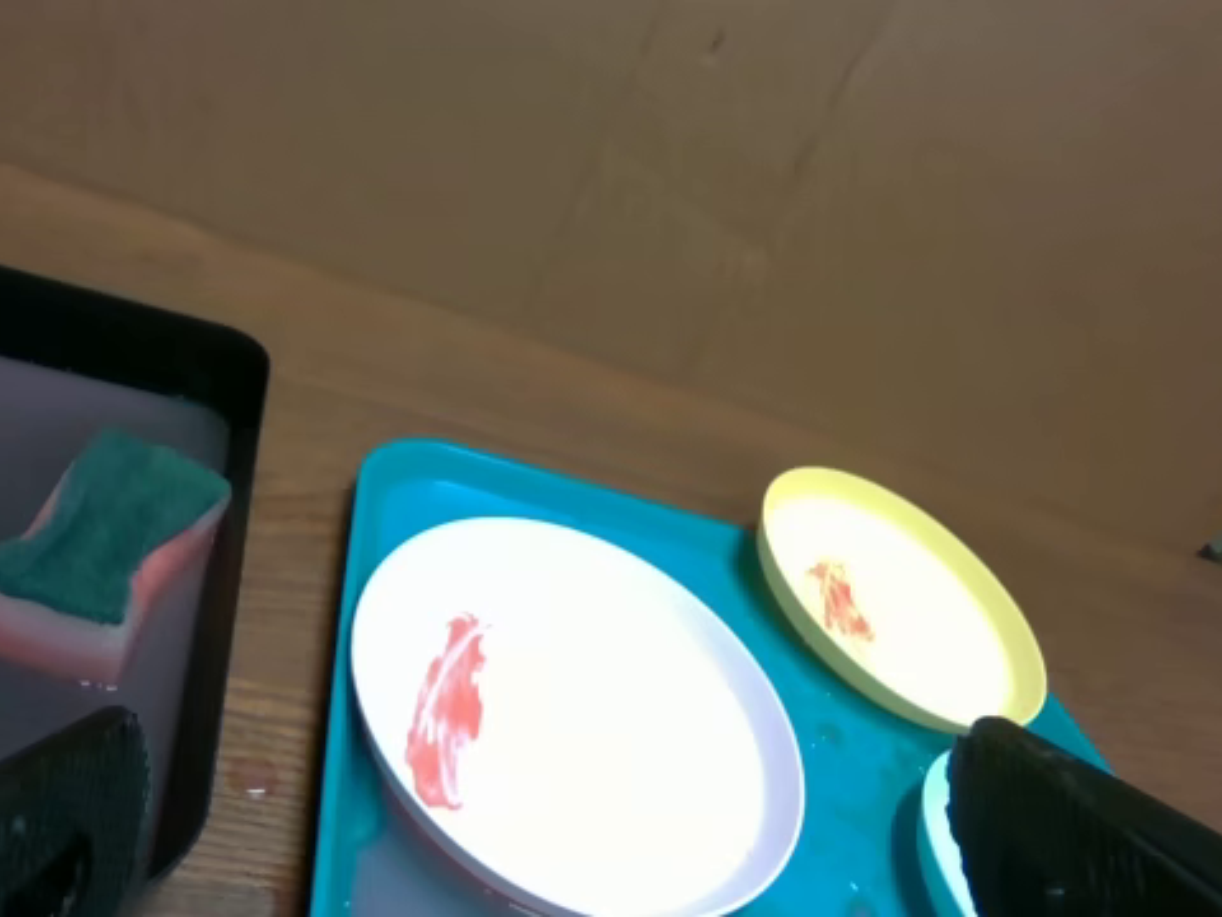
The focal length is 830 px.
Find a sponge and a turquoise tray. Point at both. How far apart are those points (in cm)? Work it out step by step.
Sponge: at (49, 597), depth ≈ 24.4 cm
Turquoise tray: at (428, 482), depth ≈ 41.9 cm
Gap in the image plane ≈ 9.2 cm
Depth gap = 41.9 - 24.4 = 17.5 cm
Distance = sqrt(gap in the image plane^2 + depth gap^2) = sqrt(9.2^2 + 17.5^2) = 19.8 cm
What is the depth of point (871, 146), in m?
0.600
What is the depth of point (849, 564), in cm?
50.0
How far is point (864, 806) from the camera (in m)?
0.358
